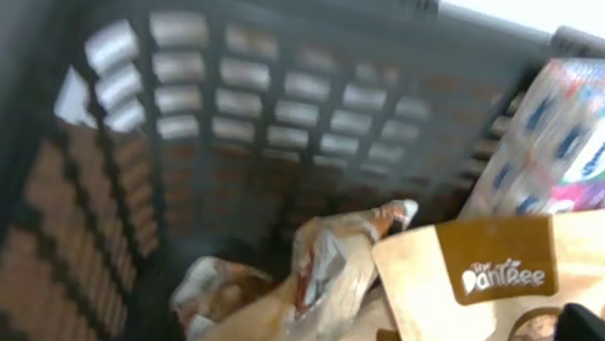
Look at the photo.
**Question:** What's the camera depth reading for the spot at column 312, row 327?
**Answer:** ~28.2cm

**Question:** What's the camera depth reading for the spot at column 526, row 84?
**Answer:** ~26.3cm

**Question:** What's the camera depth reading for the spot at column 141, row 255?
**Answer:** ~32.2cm

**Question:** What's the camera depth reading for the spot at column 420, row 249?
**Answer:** ~28.6cm

